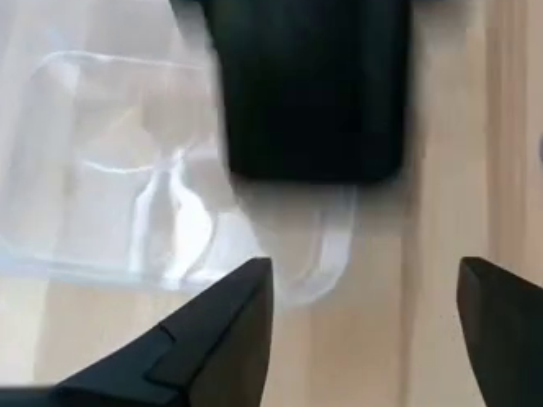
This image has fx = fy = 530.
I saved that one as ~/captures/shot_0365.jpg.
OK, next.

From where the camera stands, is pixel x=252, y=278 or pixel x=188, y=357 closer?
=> pixel x=188, y=357
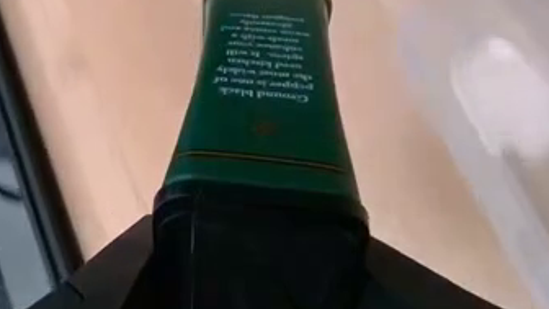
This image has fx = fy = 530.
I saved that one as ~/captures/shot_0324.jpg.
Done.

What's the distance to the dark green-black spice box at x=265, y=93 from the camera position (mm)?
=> 91
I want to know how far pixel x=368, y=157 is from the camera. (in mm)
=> 286
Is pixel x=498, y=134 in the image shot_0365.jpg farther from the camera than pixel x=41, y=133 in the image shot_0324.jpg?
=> no
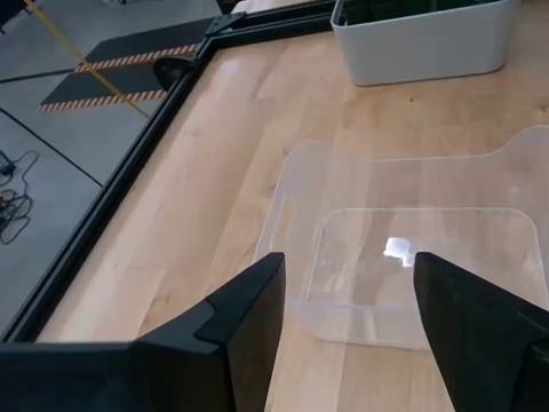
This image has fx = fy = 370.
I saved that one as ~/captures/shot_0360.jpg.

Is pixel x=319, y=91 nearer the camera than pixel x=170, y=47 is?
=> yes
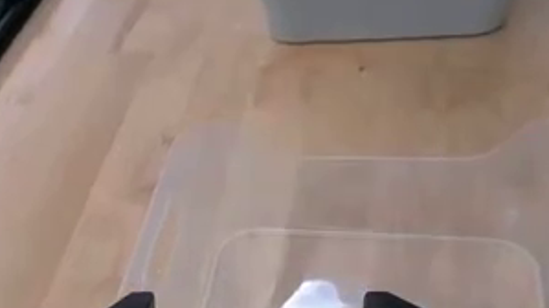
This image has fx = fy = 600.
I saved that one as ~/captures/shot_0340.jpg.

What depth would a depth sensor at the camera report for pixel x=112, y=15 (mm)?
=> 574
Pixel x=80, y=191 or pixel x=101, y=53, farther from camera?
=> pixel x=101, y=53
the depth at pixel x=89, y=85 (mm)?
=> 500
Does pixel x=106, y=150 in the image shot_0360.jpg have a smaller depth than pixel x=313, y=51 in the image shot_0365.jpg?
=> no
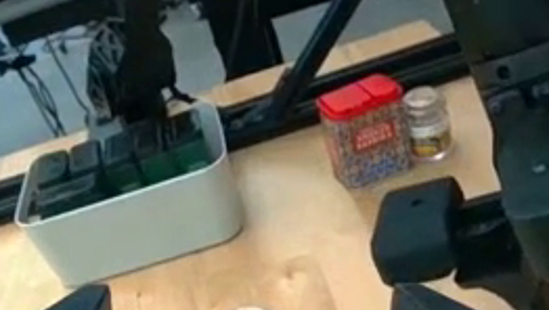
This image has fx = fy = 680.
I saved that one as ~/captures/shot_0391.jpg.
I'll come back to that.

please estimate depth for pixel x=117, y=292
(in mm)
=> 579
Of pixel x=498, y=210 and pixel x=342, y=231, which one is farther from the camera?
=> pixel x=342, y=231
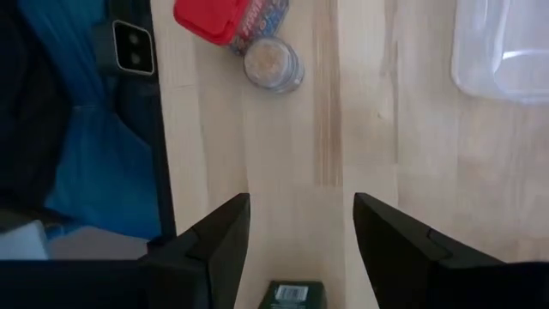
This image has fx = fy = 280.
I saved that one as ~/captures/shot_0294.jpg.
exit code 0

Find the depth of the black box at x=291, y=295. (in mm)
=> 264
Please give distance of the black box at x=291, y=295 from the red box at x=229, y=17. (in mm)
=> 241
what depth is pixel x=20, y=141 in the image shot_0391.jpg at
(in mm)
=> 2877
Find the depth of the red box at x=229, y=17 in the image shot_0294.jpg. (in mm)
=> 181
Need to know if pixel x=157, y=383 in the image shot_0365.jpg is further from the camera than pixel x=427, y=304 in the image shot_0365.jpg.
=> no
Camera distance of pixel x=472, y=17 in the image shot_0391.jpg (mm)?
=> 283
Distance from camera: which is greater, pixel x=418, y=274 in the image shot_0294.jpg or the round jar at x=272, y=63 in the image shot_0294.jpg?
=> round jar at x=272, y=63 in the image shot_0294.jpg
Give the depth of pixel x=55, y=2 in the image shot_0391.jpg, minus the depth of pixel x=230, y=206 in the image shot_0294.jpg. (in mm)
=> 883
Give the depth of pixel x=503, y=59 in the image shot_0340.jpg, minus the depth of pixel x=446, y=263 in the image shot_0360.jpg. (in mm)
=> 358
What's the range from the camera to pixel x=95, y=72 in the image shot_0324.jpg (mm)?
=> 362
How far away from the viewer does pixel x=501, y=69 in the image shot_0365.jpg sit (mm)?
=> 305
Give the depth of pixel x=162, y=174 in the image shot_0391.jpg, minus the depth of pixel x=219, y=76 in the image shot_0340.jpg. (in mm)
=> 132
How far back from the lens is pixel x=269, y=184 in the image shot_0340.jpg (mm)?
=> 391
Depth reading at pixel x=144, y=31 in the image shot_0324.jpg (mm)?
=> 345
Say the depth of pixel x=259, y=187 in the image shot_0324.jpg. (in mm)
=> 74
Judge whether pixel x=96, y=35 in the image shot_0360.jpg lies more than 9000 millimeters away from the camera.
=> no
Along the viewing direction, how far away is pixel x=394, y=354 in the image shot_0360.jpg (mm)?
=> 250
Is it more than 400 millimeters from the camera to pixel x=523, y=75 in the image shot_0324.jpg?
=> no
